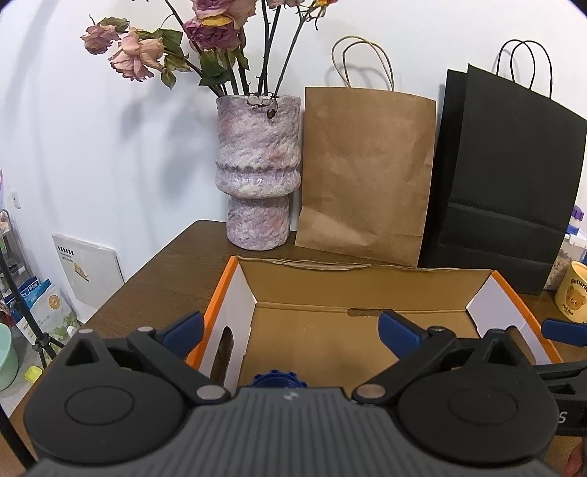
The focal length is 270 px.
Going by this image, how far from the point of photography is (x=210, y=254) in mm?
437

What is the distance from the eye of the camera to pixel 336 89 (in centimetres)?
36.8

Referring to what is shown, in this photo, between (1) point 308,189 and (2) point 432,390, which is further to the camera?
(1) point 308,189

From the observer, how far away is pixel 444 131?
0.358 meters

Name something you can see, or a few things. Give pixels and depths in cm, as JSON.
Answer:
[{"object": "blue ridged cap", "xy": [281, 380], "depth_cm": 21.7}, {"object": "brown paper bag", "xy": [367, 176], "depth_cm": 39.7}]

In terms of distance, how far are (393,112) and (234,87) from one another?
0.232 m

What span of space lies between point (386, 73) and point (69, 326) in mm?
1514

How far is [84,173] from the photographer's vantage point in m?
0.613

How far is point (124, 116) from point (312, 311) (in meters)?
0.601

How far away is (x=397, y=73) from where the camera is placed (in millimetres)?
366

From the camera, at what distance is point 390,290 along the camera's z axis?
313 mm

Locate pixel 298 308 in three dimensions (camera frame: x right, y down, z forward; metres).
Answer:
(0.007, 0.077, 0.328)

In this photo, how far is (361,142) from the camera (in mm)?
384

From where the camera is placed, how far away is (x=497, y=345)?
0.075 meters

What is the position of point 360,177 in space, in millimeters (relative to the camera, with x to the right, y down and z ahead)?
(103, -103, 401)

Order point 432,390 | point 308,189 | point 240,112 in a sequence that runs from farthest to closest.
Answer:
point 308,189, point 240,112, point 432,390

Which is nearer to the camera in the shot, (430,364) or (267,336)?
(430,364)

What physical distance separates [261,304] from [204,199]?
0.331 meters
